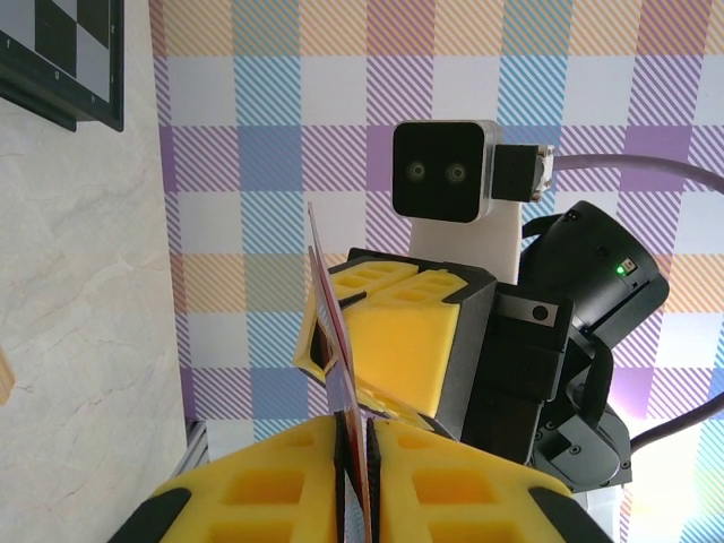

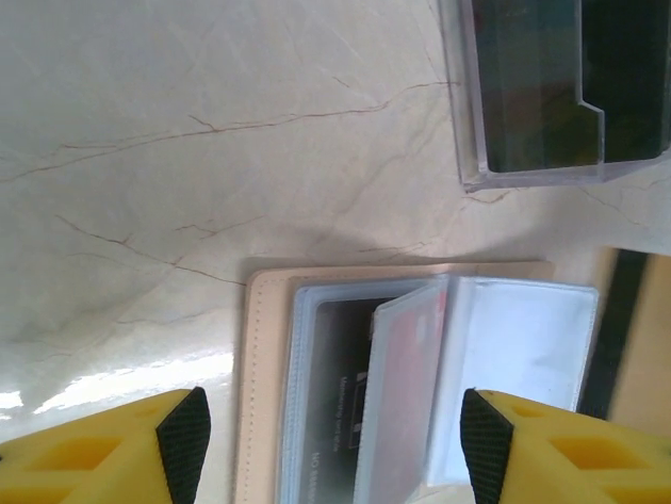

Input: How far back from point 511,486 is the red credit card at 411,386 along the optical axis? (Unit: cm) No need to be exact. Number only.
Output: 10
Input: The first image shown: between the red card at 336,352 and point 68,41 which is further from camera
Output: point 68,41
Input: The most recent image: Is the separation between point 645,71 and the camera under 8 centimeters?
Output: No.
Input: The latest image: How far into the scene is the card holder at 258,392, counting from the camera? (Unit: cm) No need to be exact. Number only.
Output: 14
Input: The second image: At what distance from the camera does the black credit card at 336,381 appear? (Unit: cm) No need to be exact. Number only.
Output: 15
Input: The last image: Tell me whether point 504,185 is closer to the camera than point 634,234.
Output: Yes.
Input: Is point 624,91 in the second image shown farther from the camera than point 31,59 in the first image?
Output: No.
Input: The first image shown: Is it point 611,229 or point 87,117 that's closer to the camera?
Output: point 611,229
